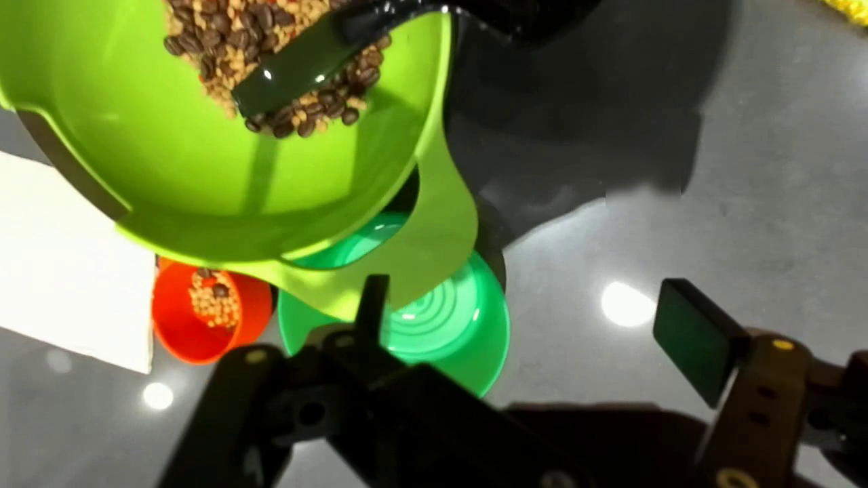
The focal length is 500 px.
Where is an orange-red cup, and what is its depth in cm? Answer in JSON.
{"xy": [177, 332], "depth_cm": 30.3}
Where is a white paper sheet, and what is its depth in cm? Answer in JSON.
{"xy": [74, 257], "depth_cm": 33.1}
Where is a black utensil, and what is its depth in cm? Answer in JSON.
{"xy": [291, 75], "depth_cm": 21.1}
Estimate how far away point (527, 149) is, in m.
0.263
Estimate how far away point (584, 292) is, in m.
0.283
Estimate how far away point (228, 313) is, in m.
0.310
